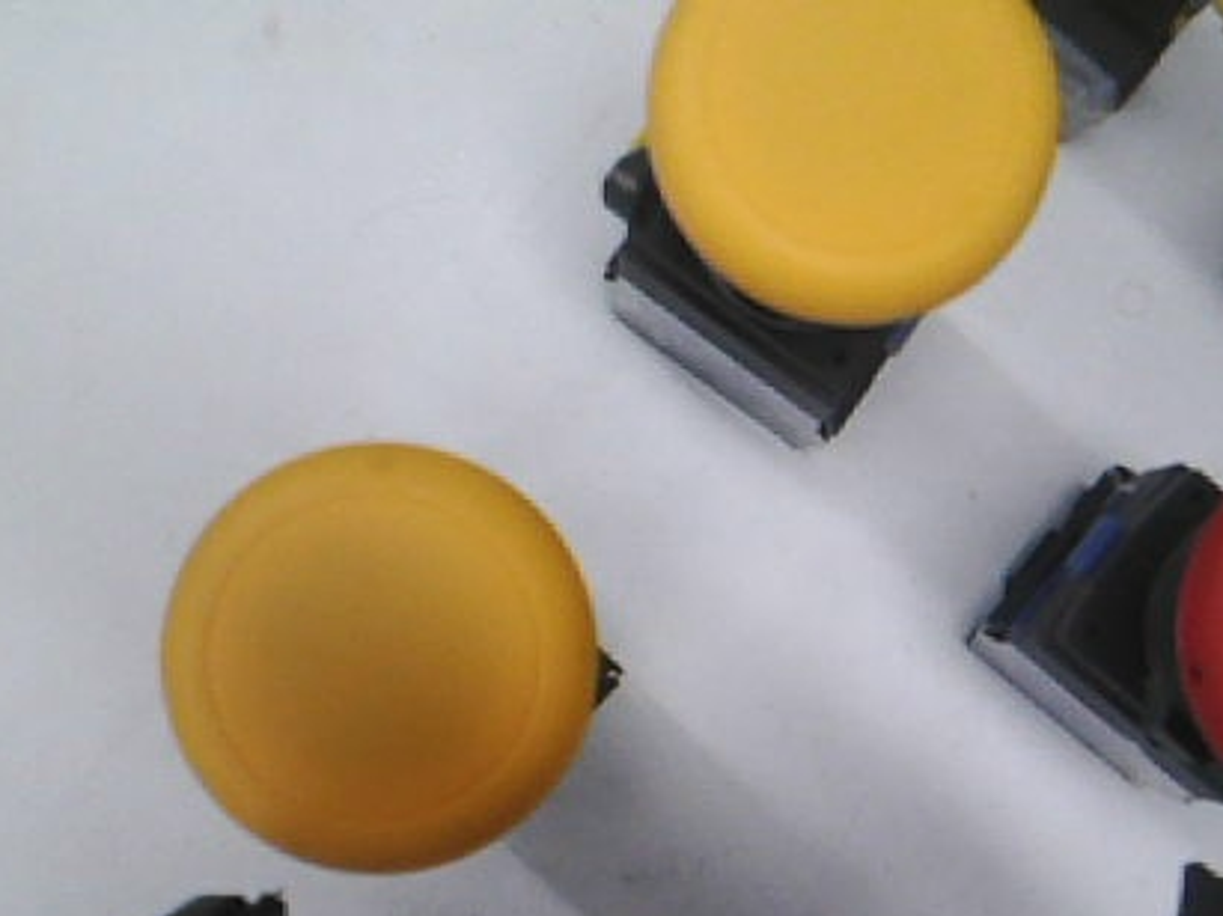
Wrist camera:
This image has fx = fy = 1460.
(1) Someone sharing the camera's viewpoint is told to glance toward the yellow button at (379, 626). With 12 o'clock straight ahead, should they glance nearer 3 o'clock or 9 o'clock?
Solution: 9 o'clock
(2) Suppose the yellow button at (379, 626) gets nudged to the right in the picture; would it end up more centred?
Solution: yes
